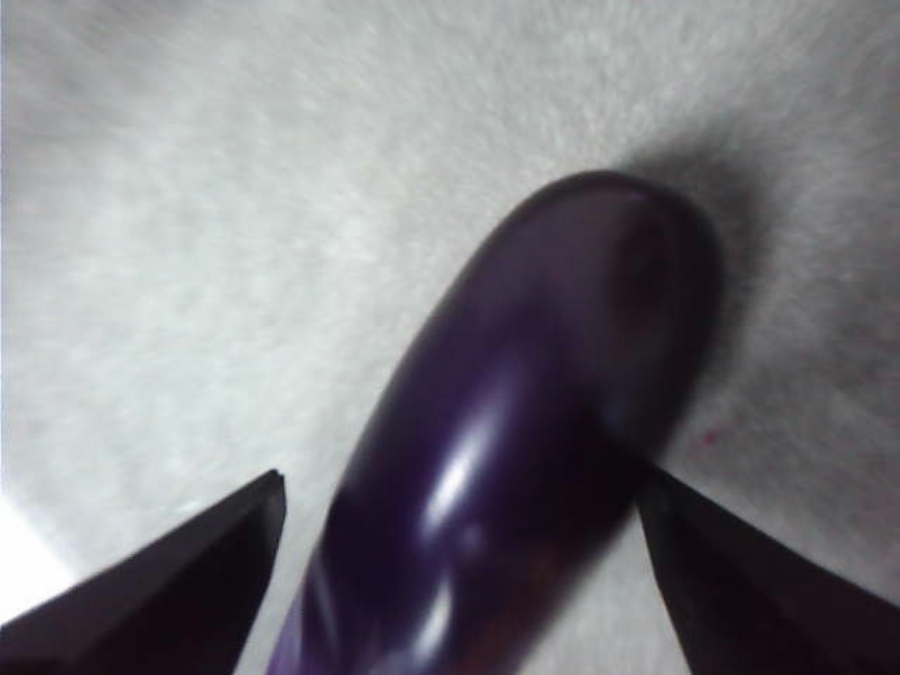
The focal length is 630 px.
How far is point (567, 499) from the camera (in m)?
0.099
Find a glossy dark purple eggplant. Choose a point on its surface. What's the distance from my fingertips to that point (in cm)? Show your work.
Where the fingertips would meet: pixel (466, 487), depth ≈ 12.3 cm
Glossy dark purple eggplant: pixel (519, 450), depth ≈ 9.7 cm
Ahead = object depth − fingertip depth = 9.7 − 12.3 = -2.6 cm
Right of the fingertips ≈ 0.8 cm
Down from the fingertips ≈ -1.2 cm
Total distance = √(ahead² + right² + down²) = √((-2.6)² + 0.8² + (-1.2)²) = 3.0 cm
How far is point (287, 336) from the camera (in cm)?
15.4
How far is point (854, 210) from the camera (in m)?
0.117
